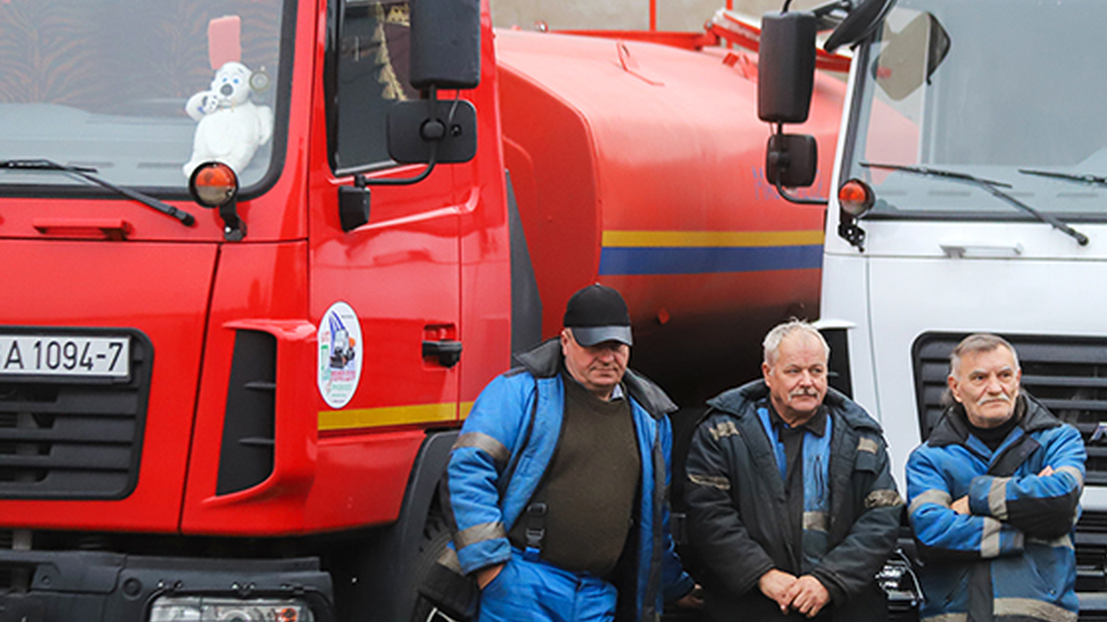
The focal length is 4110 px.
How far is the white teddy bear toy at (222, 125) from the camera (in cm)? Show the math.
Edge pixels: (239, 61), (240, 175)
Real size ≈ 32.3 cm
Apparent size = √((240 − 239)² + (175 − 61)²) = 114 px
Depth = focal length × real size ÷ apparent size = 4110 × 32.3 ÷ 114 = 1164.5 cm
